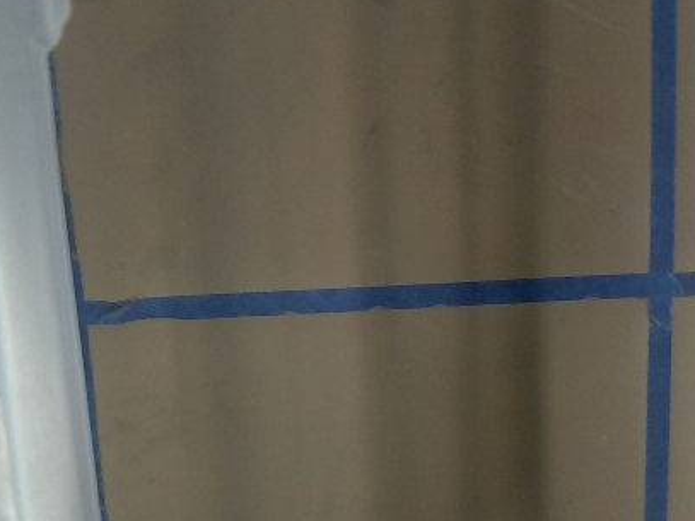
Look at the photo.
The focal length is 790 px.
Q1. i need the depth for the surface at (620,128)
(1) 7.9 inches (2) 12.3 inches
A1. (2) 12.3 inches

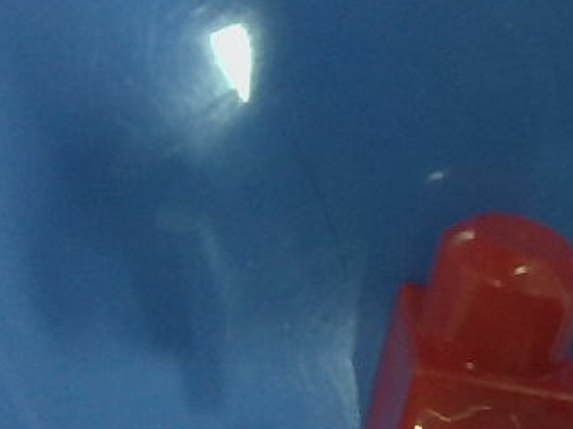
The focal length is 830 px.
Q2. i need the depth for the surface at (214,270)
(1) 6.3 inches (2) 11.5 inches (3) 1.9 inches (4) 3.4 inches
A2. (1) 6.3 inches

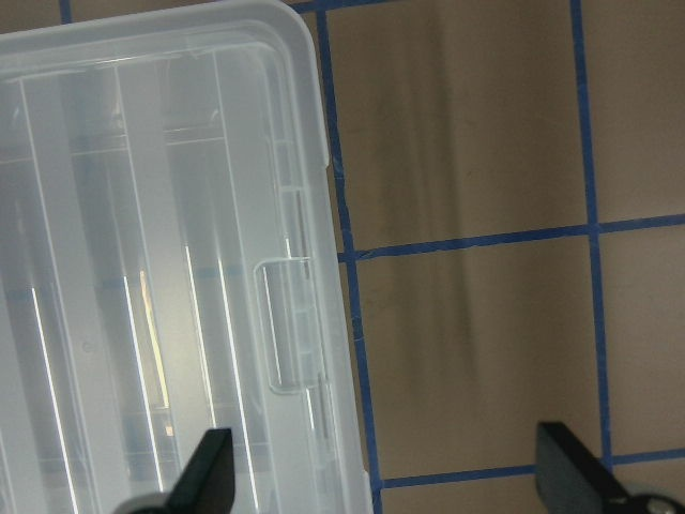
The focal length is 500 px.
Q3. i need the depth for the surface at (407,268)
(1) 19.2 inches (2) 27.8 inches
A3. (1) 19.2 inches

